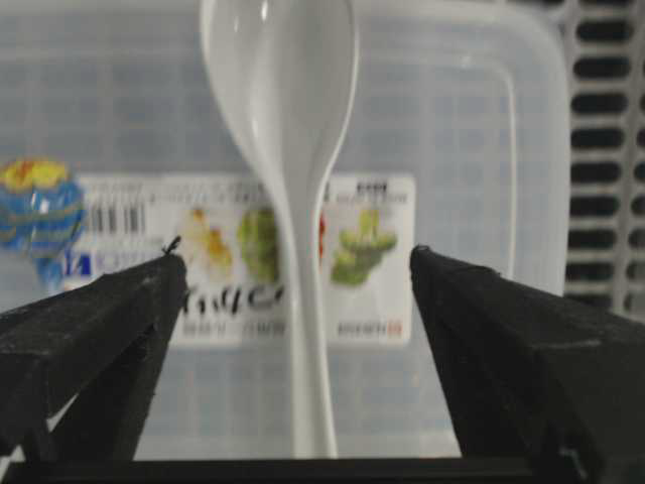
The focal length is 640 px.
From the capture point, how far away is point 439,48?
0.190 metres

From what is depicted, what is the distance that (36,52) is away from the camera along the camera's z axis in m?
0.187

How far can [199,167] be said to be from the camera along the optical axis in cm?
19.4

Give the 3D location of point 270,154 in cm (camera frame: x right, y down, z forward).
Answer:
(-1.2, -2.5, 19.0)

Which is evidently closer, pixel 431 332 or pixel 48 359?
pixel 48 359

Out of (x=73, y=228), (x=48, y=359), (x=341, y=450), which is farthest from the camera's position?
(x=341, y=450)

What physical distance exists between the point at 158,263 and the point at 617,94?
0.719 ft

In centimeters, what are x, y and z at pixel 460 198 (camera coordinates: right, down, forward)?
(4.6, -1.2, 19.8)

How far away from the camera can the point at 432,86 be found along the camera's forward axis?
0.192m

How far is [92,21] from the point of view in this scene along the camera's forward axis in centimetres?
18.6

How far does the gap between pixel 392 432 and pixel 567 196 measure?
0.308 ft

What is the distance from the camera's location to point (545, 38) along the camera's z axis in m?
0.190

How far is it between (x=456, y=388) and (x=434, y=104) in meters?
0.093

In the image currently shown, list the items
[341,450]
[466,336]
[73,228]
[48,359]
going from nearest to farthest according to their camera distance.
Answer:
[48,359] < [466,336] < [73,228] < [341,450]

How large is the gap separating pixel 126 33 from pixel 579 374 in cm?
15.5

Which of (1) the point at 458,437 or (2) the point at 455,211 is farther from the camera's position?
(2) the point at 455,211

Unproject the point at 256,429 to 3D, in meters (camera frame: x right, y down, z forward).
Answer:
(-0.018, 0.062, 0.209)

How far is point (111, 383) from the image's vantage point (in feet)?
0.433

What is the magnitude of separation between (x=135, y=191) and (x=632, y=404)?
148 mm

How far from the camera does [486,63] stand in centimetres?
19.1

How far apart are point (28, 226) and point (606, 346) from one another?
0.464 ft

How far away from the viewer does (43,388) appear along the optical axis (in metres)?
0.088

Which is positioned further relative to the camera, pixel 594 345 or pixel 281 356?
pixel 281 356
